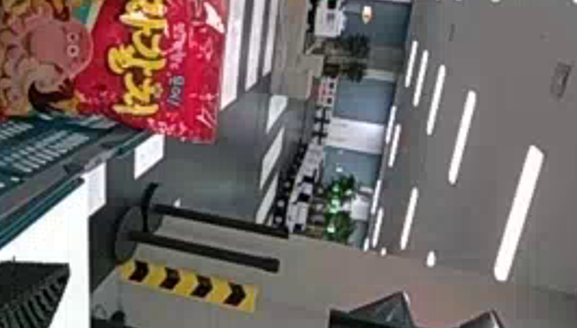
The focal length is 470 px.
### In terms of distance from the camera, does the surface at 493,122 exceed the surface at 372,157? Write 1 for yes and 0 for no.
0

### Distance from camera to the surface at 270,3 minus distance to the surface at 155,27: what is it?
Roughly 5.07 m

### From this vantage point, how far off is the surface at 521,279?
Roughly 3.98 m

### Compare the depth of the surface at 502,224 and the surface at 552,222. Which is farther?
The surface at 502,224

